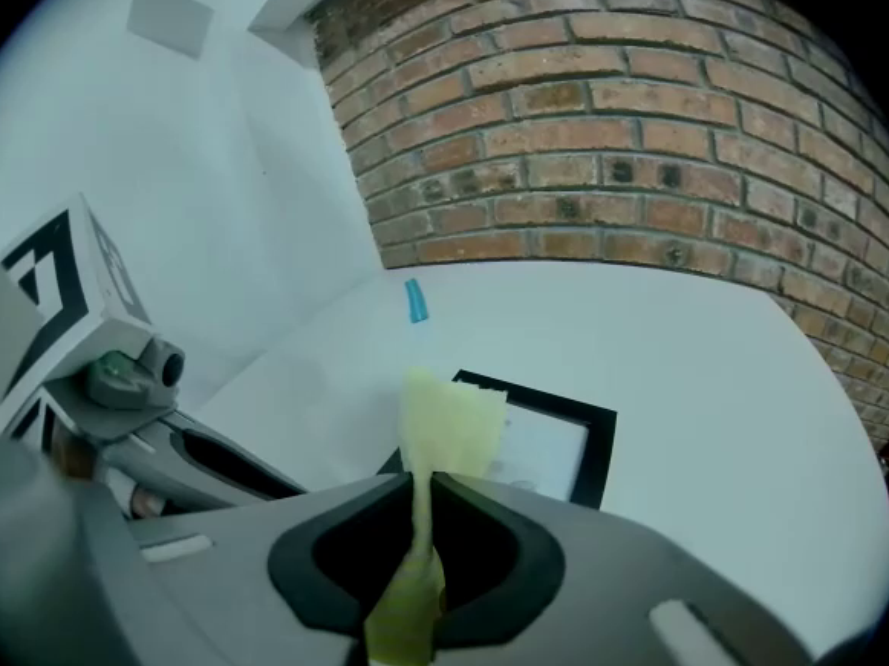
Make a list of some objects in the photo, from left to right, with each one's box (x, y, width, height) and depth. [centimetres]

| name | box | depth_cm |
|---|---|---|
| black picture frame | [379, 371, 239, 139] | 11.1 |
| blue plastic object | [405, 279, 23, 44] | 30.1 |

